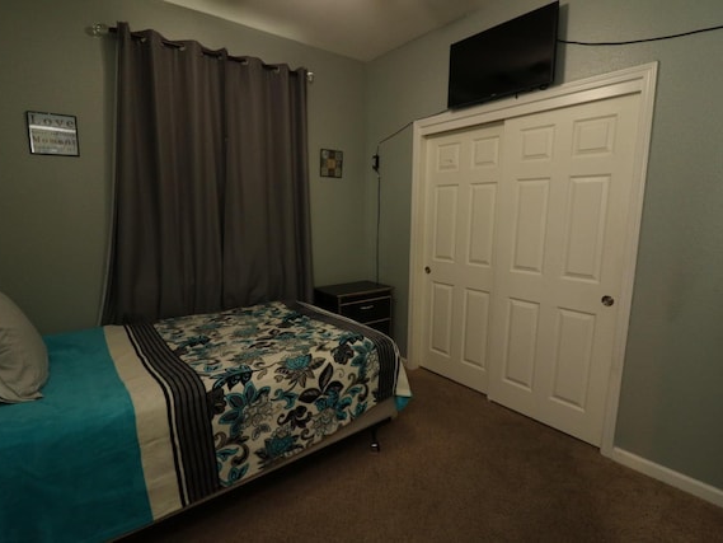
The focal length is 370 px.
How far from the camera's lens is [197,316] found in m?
2.53

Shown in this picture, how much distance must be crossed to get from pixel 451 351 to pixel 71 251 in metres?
2.79

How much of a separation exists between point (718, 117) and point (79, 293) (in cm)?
352

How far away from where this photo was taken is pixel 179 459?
1467 millimetres

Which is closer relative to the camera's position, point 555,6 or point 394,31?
point 555,6

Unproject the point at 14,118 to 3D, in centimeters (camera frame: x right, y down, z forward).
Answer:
(-195, -86, 201)

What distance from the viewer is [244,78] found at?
106 inches

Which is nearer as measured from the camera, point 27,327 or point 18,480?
point 18,480

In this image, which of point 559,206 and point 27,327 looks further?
point 559,206

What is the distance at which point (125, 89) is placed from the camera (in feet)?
7.26

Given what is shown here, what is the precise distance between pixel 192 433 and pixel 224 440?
0.15 metres

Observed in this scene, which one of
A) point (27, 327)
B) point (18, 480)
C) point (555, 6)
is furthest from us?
point (555, 6)

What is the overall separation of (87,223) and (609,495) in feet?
10.8

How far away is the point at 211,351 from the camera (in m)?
1.92

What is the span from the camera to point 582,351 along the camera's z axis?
2288 mm

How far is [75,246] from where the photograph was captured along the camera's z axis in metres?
2.26

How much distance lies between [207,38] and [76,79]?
89 centimetres

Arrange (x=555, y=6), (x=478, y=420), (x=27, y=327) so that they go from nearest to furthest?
(x=27, y=327) → (x=555, y=6) → (x=478, y=420)

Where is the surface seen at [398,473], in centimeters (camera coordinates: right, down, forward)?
(19, 108, 201)

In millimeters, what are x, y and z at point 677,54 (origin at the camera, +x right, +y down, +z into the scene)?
(1467, -1011, 1793)

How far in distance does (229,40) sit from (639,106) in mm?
2608

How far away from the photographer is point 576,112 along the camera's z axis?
217 cm

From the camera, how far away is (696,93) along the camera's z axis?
1.76 m
